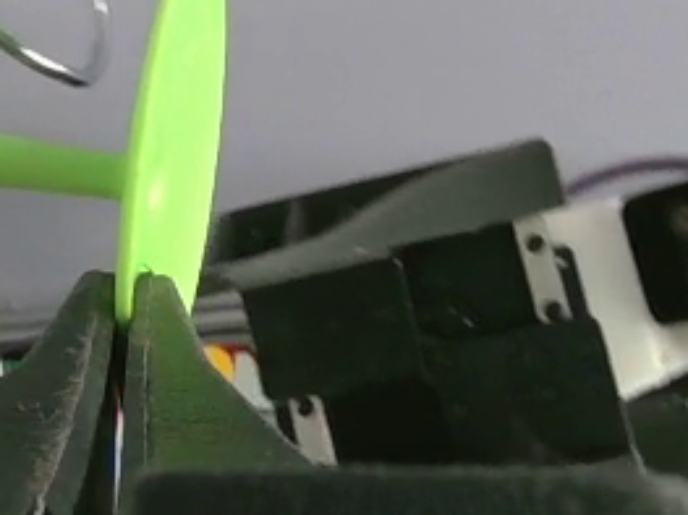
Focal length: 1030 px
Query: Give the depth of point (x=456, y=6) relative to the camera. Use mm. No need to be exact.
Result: approximately 661 millimeters
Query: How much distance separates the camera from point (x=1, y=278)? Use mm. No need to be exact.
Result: approximately 856 millimeters
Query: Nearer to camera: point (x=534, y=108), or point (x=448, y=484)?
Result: point (x=448, y=484)
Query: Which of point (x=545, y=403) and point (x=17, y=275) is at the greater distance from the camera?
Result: point (x=17, y=275)
